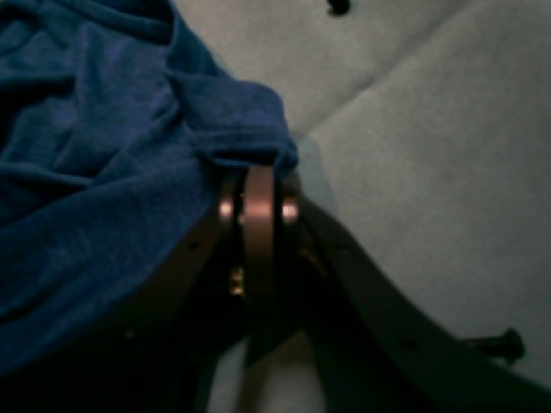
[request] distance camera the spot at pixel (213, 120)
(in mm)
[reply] About 120 millimeters.
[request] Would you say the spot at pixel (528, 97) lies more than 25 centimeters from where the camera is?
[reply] No.
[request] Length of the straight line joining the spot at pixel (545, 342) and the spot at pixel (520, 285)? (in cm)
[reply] About 1.8 centimeters.
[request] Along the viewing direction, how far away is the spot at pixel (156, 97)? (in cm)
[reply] About 13.3 centimeters.
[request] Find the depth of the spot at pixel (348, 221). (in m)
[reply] About 0.128 meters.
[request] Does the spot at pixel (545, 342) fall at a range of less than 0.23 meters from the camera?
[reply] Yes.
